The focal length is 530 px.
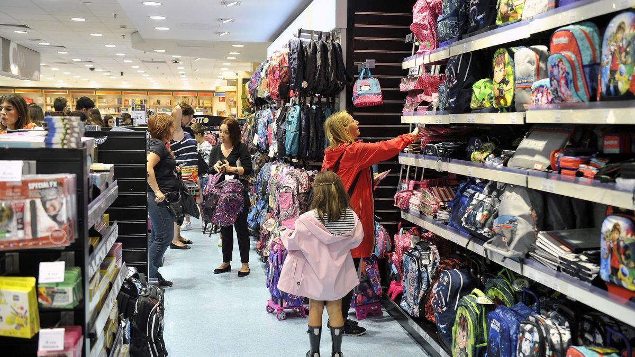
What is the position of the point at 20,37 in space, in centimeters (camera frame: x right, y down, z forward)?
(-695, -330, 1230)

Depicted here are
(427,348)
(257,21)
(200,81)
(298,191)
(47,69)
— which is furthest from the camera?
(200,81)

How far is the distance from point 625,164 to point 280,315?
3.21 meters

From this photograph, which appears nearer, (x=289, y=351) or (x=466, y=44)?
(x=466, y=44)

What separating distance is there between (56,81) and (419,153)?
24845 millimetres

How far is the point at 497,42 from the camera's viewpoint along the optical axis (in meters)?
2.87

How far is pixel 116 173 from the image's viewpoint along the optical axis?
164 inches

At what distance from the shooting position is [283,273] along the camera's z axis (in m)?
3.44

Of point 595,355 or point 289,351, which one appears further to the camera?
point 289,351

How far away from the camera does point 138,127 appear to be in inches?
251

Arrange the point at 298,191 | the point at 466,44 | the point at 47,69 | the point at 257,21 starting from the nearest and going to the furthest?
the point at 466,44
the point at 298,191
the point at 257,21
the point at 47,69

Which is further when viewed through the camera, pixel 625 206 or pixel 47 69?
pixel 47 69

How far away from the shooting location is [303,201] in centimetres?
497

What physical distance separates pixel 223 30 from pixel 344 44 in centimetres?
491

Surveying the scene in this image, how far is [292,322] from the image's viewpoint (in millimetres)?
4539

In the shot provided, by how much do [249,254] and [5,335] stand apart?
4.83 metres

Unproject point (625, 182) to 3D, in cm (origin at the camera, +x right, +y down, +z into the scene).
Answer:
(115, 2, 197)

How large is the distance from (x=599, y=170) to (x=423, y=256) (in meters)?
1.89

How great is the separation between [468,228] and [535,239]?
0.57 metres

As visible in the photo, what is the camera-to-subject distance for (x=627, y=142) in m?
2.35

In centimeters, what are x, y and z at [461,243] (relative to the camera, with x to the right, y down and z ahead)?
(90, 40, 327)

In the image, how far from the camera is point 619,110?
6.51 ft

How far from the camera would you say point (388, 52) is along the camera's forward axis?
491 centimetres
